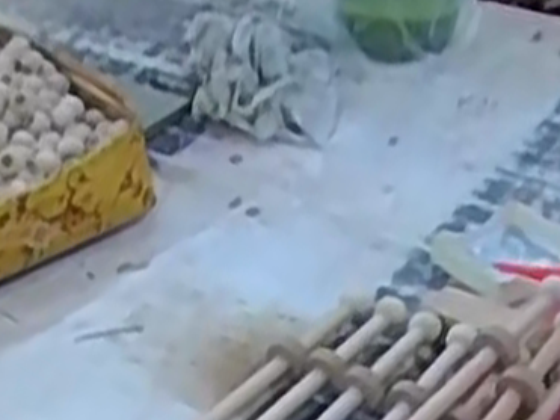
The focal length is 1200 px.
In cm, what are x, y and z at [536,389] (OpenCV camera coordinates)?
(13.4, 9.3, 62.5)

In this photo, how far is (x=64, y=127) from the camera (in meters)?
0.84

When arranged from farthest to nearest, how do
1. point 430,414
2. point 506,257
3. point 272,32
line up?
point 272,32 > point 506,257 > point 430,414

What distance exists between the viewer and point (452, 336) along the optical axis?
2.263 ft

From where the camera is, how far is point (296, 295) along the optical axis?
0.80m

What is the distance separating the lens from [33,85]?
89.2 centimetres

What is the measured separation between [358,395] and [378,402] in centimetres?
2.1

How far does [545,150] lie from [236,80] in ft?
0.80

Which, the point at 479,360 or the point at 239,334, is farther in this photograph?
the point at 239,334

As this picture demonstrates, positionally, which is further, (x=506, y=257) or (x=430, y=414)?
(x=506, y=257)

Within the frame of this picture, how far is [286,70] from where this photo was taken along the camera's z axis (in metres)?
0.95

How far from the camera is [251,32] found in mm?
964

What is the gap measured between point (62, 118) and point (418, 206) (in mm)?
259

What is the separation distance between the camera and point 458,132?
0.95 m

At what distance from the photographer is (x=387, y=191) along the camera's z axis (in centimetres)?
87.1

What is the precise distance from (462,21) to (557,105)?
16.9cm

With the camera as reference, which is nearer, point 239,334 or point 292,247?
point 239,334

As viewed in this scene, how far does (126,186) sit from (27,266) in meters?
0.09

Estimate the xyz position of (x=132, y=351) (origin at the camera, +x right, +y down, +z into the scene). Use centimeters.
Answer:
(-8.9, 8.5, 71.8)

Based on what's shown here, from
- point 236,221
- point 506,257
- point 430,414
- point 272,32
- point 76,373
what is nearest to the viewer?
point 430,414

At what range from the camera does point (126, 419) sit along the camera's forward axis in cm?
66.3

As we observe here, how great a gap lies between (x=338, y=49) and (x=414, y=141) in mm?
163

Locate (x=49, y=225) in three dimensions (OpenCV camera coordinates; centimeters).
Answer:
(-15.0, 1.0, 77.4)
